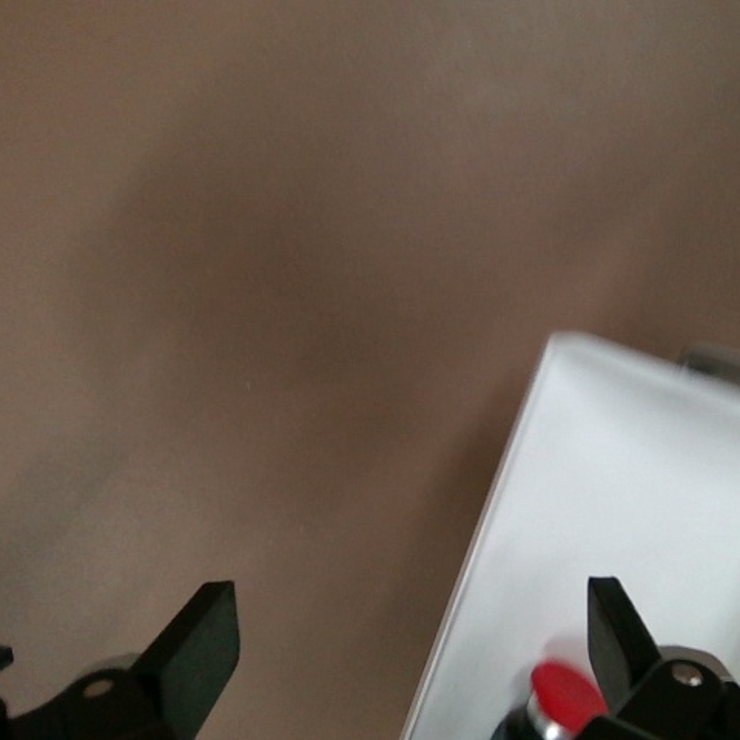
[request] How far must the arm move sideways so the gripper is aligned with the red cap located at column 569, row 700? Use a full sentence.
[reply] To line the gripper up with the red cap located at column 569, row 700, it needs to move 6.1 centimeters right.
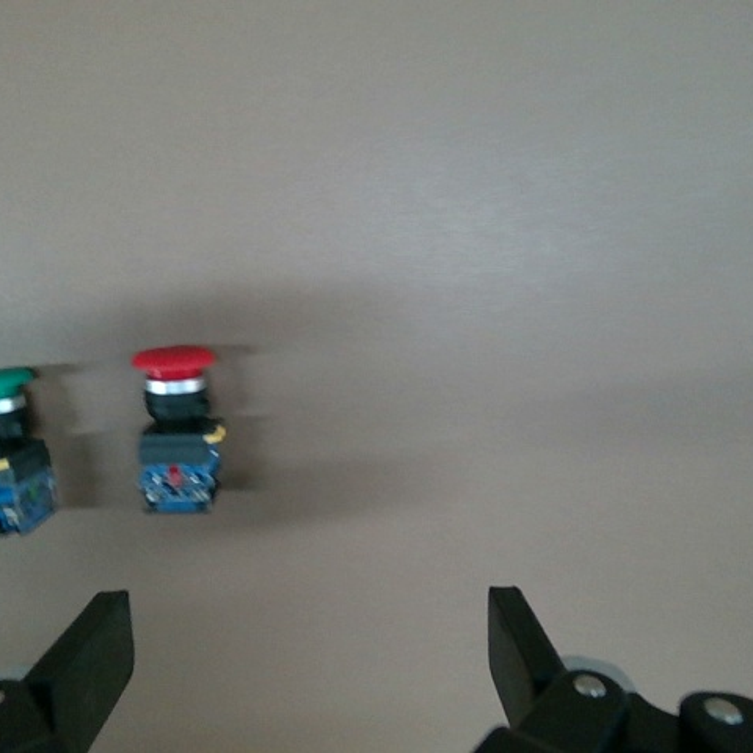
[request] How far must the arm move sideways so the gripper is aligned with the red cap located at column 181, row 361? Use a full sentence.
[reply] To line the gripper up with the red cap located at column 181, row 361, it needs to move 6.8 centimeters left.
